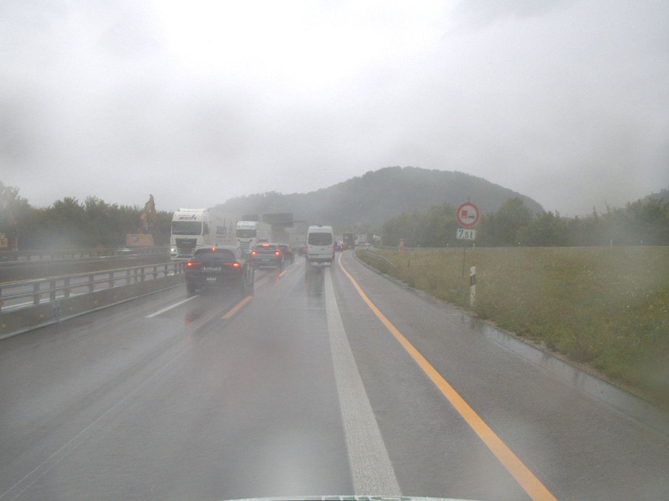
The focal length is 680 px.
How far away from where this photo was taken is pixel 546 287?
81.4 ft

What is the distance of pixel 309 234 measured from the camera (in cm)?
4445

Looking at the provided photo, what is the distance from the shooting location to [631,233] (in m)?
75.6

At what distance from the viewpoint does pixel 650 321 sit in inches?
576

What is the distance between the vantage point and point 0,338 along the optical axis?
10610mm

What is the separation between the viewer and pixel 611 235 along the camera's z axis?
256ft

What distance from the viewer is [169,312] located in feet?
50.4

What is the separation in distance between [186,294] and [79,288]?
14.9 feet

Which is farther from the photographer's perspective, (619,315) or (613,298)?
(613,298)

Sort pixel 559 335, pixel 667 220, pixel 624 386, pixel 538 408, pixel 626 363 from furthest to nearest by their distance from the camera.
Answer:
pixel 667 220 > pixel 559 335 > pixel 626 363 > pixel 624 386 > pixel 538 408

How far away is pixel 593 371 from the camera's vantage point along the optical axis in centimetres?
907

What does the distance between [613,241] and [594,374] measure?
62457 millimetres

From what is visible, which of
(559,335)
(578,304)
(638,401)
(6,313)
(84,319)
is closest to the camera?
(638,401)

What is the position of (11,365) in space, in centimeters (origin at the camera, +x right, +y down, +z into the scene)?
(-511, 174, 1062)

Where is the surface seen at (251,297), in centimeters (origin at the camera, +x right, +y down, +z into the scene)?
(-240, 128, 1947)

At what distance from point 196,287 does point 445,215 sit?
7.70 metres

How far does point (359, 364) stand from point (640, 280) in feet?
63.6

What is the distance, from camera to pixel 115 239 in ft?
49.5

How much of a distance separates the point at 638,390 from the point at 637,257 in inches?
1393

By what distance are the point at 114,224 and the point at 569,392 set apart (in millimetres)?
13837

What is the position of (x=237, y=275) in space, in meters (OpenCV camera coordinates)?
(-2.76, 0.68, 19.25)

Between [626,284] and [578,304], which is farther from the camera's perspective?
[626,284]
